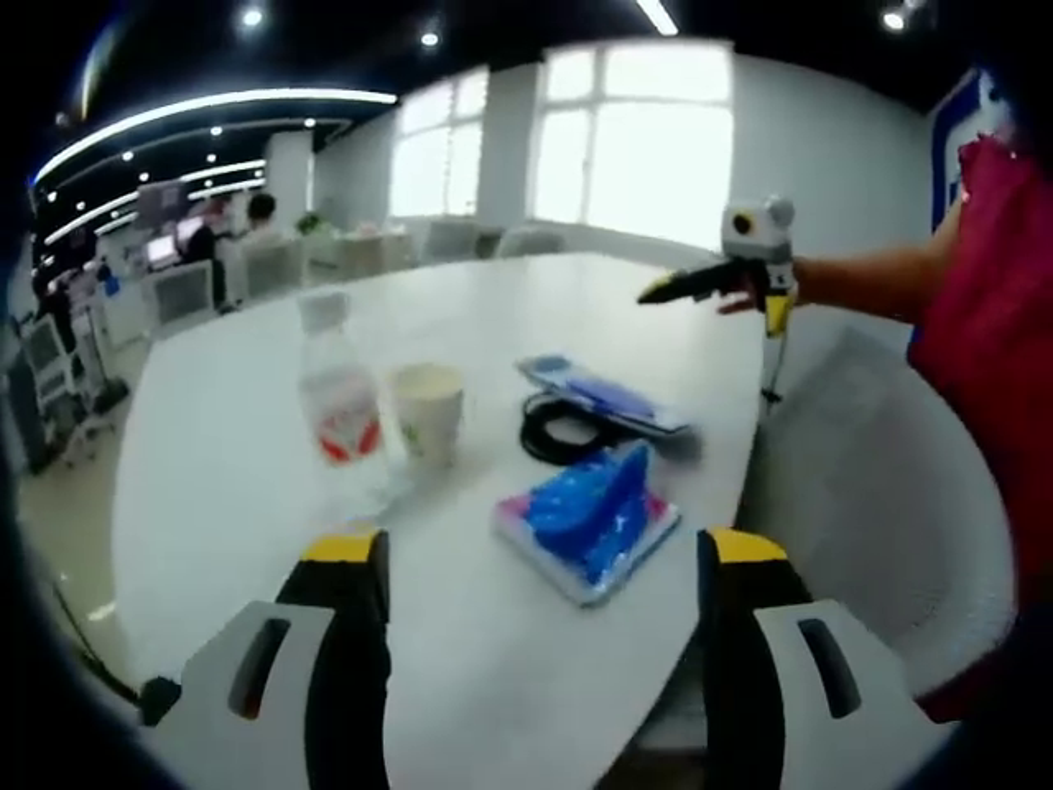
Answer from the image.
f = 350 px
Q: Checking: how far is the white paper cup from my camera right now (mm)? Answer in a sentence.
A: The white paper cup sits about 283 mm away.
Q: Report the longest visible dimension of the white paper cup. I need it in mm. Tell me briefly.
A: About 95 mm, I think.
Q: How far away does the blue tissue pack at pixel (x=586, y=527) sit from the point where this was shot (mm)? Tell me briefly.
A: Depth: 230 mm.
